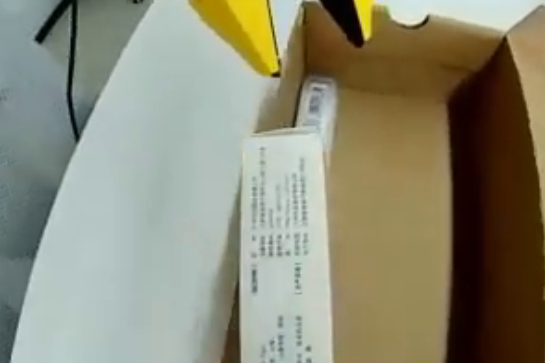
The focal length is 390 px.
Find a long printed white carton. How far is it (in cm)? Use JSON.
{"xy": [288, 306], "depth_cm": 11.2}
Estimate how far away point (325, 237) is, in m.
0.118
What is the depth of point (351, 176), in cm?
28.8
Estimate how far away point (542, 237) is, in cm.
17.8
